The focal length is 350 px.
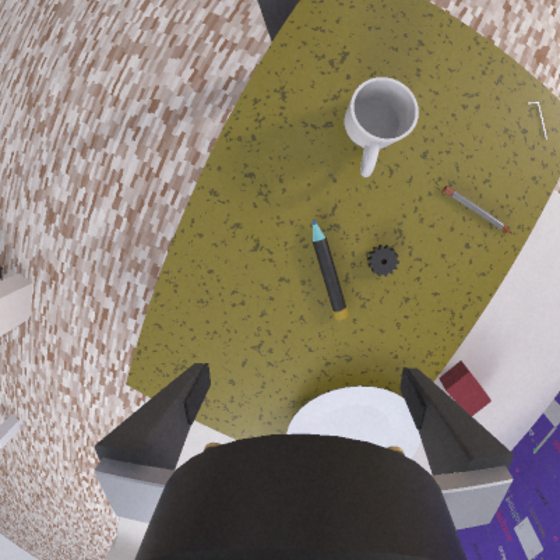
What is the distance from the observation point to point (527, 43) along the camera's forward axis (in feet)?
2.671

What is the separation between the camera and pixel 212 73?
0.986 meters

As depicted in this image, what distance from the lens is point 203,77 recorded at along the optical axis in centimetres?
99.3

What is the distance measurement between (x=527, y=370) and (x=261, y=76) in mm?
568

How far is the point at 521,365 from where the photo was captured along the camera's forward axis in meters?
0.430

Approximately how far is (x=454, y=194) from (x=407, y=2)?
0.859ft

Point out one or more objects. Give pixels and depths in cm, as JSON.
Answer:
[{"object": "plate", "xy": [360, 418], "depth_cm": 47.3}, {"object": "mug", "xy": [380, 118], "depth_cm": 36.2}, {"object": "block", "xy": [464, 388], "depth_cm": 41.3}, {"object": "pen", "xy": [475, 208], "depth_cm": 37.2}, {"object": "gear", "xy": [387, 263], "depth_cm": 39.9}, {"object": "marker", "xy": [328, 273], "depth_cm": 40.5}]

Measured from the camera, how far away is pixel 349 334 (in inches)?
17.43

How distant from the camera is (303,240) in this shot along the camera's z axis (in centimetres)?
41.6

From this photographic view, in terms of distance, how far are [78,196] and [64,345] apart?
66.6 cm

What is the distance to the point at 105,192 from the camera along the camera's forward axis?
112.9 centimetres

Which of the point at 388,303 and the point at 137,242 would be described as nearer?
the point at 388,303

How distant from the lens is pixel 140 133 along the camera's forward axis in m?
1.061

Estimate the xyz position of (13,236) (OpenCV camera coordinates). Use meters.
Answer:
(-1.191, -0.213, 1.219)

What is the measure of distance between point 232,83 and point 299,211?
82.8cm

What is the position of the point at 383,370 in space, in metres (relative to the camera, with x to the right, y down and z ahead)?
(0.143, 0.126, 0.453)
